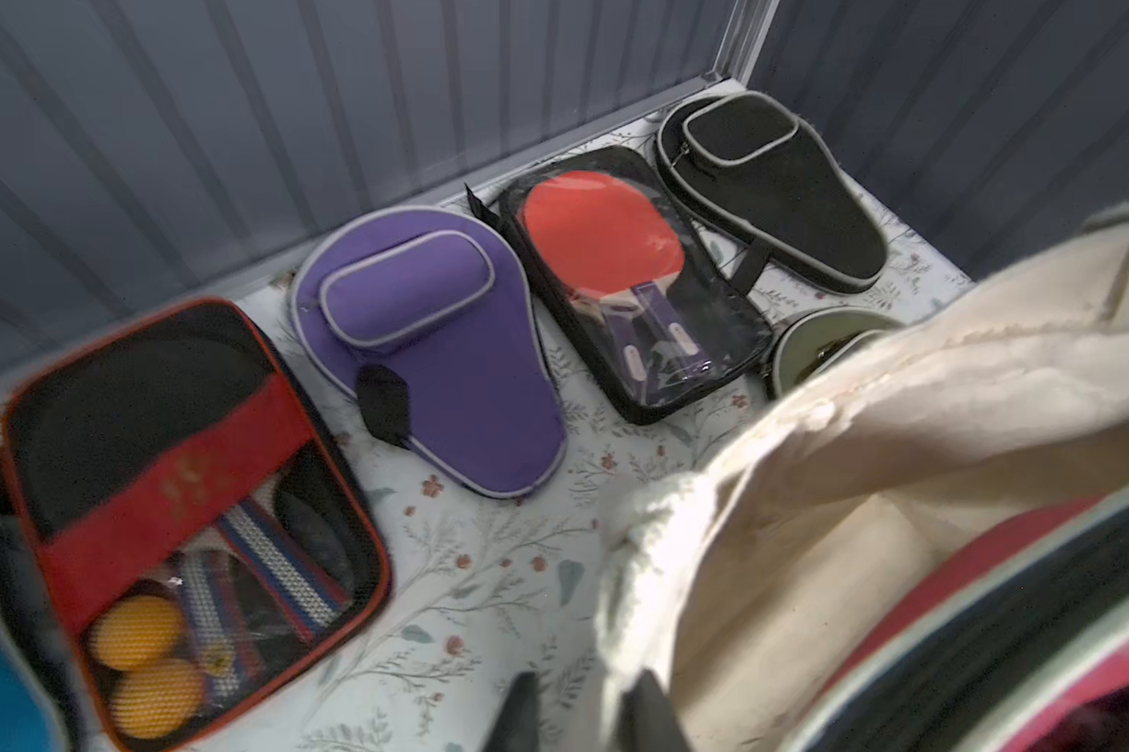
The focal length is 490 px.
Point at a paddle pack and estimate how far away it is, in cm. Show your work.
Location: (181, 492)
Edges: (103, 341), (272, 691)
Apparent size = sqrt((272 - 103)^2 + (691 - 341)^2) = 389 px
Actual size ≈ 26.7 cm
Distance = focal length * actual size / apparent size = 490 * 26.7 / 389 = 33.6 cm
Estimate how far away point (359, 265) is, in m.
0.422
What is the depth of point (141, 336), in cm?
36.5
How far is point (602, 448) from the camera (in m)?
0.415
